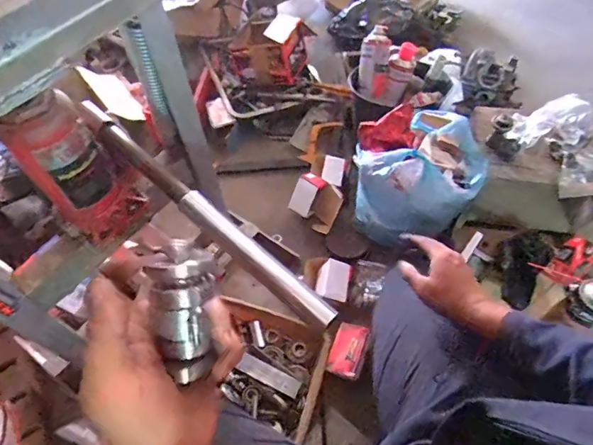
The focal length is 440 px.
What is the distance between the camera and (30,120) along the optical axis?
40.0 cm

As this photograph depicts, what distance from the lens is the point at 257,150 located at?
1213 mm

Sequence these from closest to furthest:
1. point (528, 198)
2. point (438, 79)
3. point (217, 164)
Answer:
point (528, 198) < point (438, 79) < point (217, 164)

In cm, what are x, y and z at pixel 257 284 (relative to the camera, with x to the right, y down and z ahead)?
(-8.9, 14.2, 100.1)

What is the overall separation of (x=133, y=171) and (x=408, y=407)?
46.4 cm

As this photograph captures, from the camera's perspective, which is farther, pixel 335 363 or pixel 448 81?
pixel 448 81

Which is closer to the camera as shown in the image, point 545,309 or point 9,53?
point 9,53

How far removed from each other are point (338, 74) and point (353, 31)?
0.516 ft

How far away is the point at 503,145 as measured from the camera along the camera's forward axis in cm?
89.3

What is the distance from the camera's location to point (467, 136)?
865 mm

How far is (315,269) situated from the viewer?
98.5 centimetres

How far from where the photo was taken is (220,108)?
1243mm

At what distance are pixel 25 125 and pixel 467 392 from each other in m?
0.554

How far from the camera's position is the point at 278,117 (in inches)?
50.00

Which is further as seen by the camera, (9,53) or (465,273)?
(465,273)

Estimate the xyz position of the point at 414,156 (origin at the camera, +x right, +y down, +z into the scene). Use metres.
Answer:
(0.206, -0.114, 0.761)

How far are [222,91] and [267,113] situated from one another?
15.2 cm

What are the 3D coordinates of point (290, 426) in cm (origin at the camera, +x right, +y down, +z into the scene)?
(-1.1, 38.2, 81.5)

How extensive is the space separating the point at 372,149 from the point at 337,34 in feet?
2.621

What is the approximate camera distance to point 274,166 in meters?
1.211

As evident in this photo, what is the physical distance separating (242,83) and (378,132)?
2.093ft

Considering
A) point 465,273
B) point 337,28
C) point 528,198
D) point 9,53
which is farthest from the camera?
point 337,28

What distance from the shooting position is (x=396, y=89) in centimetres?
109.3
